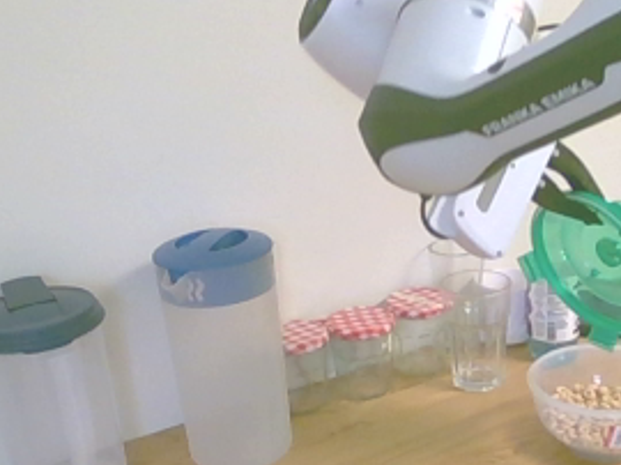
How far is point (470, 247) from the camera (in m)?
0.785
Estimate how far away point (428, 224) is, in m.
0.765
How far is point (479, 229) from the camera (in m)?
0.774
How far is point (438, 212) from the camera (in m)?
0.766
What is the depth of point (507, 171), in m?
0.777
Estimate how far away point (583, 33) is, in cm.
48.3
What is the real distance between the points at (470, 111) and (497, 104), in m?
0.020
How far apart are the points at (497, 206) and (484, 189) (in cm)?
1.9
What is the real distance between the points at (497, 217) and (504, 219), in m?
0.008
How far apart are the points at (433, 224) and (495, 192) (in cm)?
6.1
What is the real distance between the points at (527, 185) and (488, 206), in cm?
4.5
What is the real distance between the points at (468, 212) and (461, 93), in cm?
21.5
